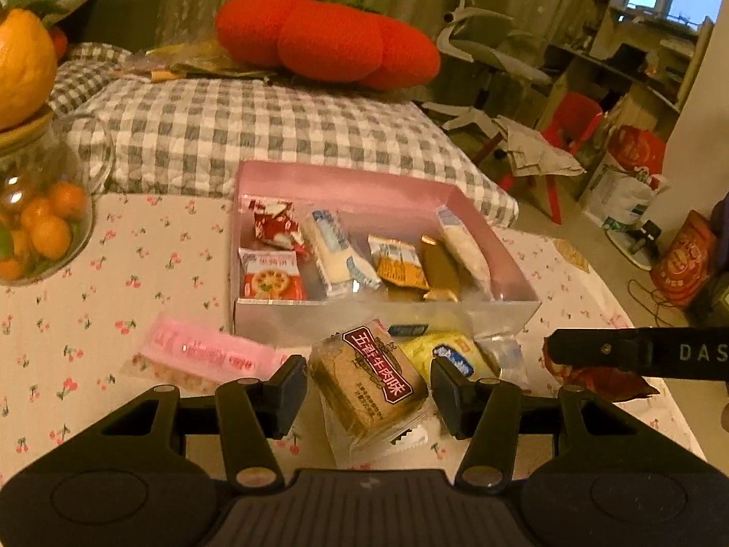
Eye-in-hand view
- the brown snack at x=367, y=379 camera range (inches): 6
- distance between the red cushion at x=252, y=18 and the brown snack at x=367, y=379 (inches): 20
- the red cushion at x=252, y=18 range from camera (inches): 16
